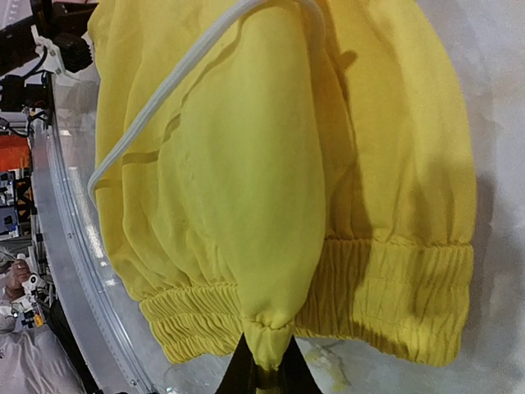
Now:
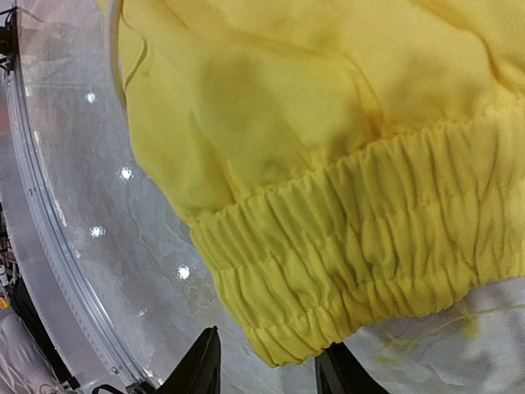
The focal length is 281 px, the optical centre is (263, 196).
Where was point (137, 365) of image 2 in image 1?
[150, 379]
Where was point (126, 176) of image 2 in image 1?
hidden
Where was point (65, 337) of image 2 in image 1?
[95, 354]
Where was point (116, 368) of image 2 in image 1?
[134, 381]
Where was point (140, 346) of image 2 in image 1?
[152, 364]
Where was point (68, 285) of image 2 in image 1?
[100, 312]
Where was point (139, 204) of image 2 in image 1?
hidden
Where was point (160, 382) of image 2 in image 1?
out of view
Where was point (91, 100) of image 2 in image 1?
hidden
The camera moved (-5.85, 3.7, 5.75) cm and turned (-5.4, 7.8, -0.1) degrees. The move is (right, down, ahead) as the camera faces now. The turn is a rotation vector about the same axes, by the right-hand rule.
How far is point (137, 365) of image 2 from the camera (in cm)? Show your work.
Same point in image 1: (150, 379)
Lens distortion: too large to triangulate
Depth ≈ 23.6 cm
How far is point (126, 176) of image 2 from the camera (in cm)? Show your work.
Same point in image 1: hidden, so can't triangulate
Depth ≈ 17.6 cm
